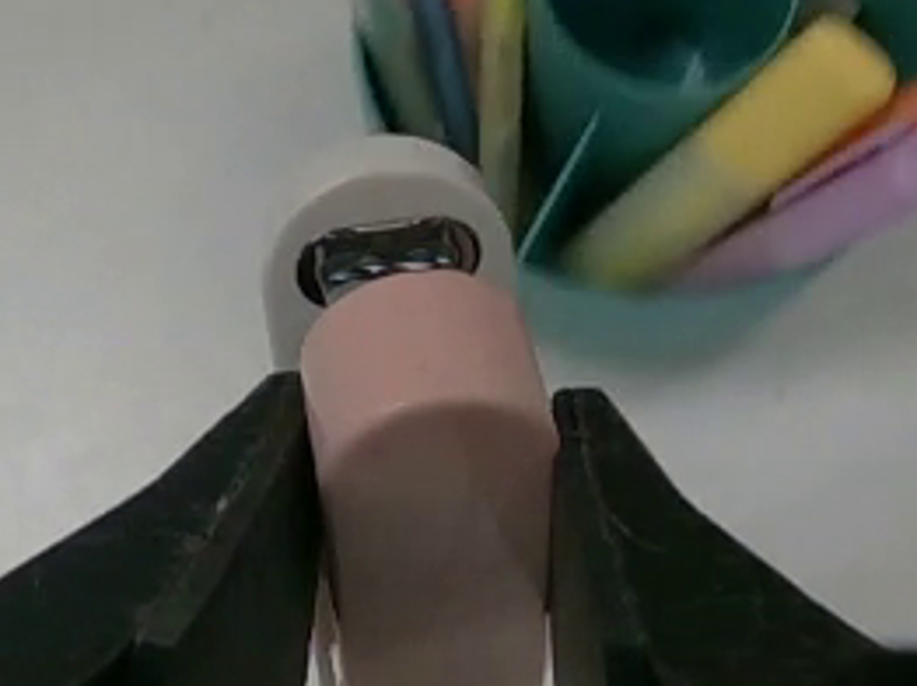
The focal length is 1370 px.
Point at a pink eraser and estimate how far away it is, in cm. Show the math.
Pixel: (428, 530)
Endpoints: (312, 443), (551, 406)
Size in pixels = √((551 − 312)² + (443 − 406)²) = 242 px
True size ≈ 2.1 cm
Distance = focal length × true size ÷ size in pixels = 1370 × 2.1 ÷ 242 = 11.9 cm
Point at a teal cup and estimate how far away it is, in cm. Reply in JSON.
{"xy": [677, 313], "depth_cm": 33.3}
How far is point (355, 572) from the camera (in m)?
0.123
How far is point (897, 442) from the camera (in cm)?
40.5
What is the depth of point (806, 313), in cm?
41.5
